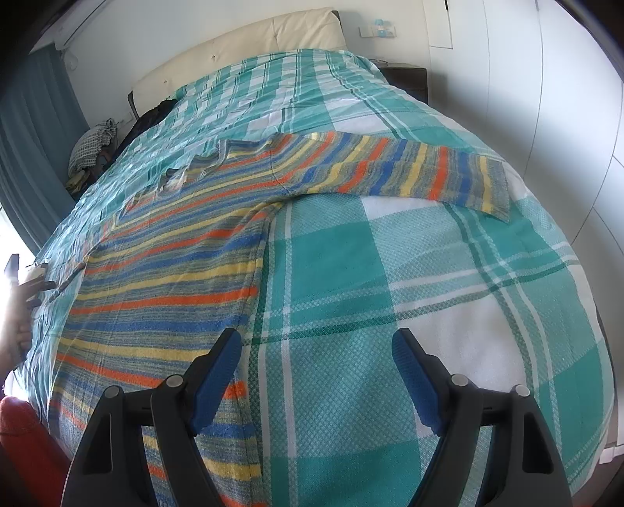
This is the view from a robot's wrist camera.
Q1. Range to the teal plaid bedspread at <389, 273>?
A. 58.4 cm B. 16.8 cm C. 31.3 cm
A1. B. 16.8 cm

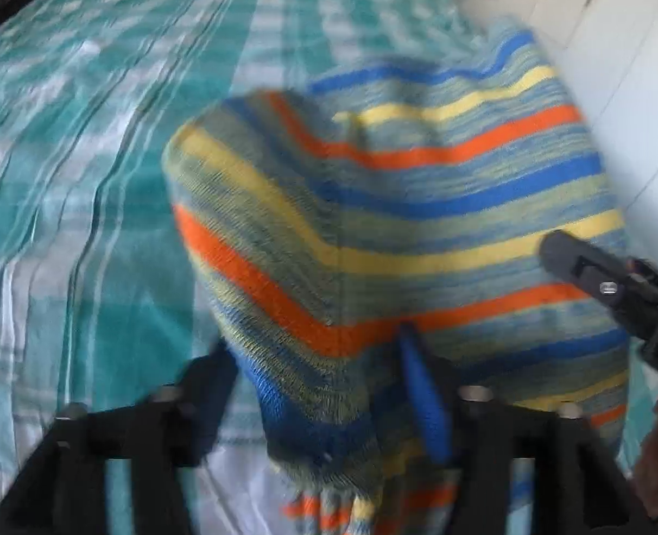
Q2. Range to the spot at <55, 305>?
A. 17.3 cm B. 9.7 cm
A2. A. 17.3 cm

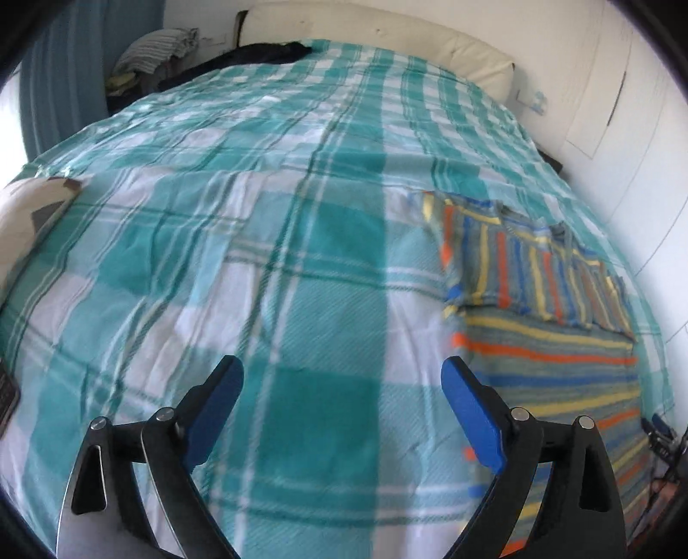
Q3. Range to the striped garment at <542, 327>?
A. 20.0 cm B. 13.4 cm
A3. A. 20.0 cm

